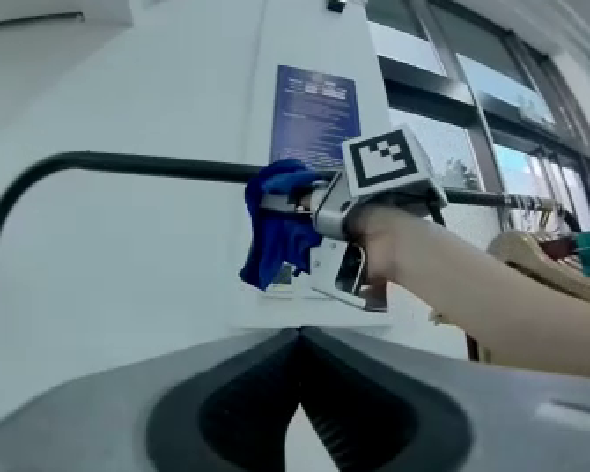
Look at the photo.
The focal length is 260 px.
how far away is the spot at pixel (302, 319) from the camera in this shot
approx. 65.0 centimetres

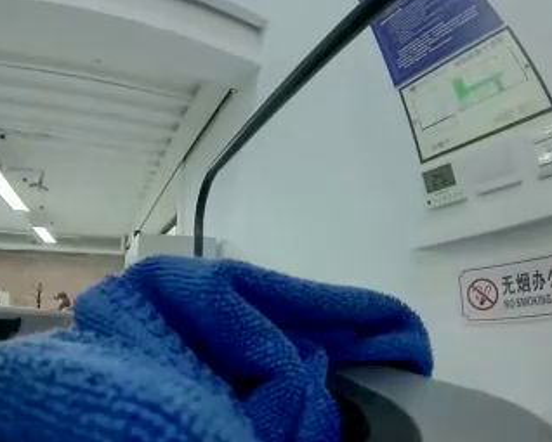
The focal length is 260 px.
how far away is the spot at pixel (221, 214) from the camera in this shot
approx. 145.9 centimetres

